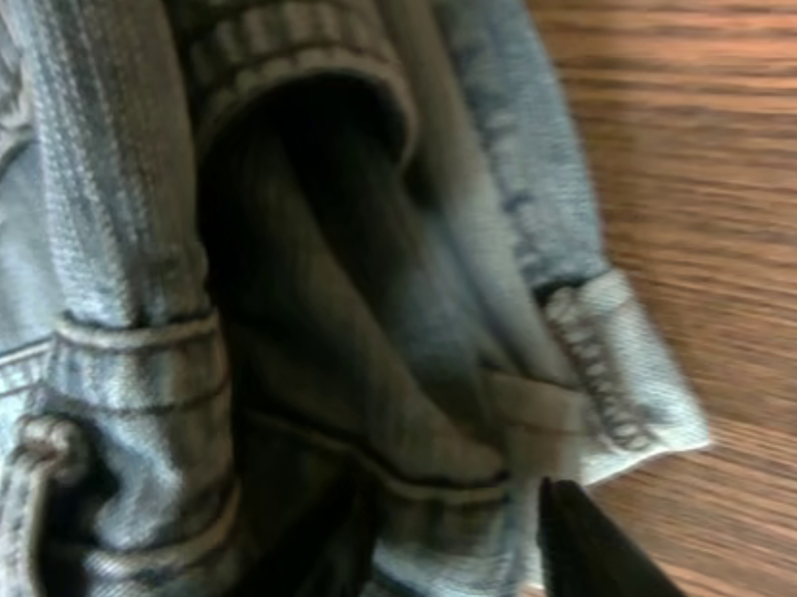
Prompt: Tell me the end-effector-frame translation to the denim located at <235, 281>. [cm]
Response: 3.7 centimetres to the left, 2.7 centimetres up and 2.3 centimetres forward to reach the denim located at <235, 281>.

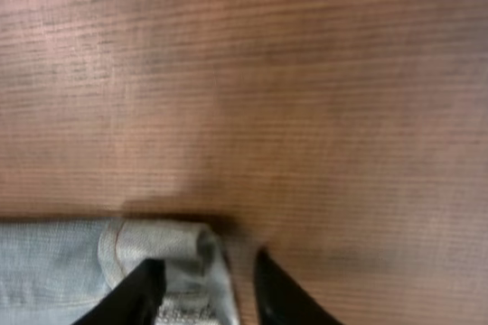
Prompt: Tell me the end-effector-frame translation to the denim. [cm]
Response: 7.4 centimetres to the left, 1.4 centimetres down and 1.0 centimetres forward to reach the denim.

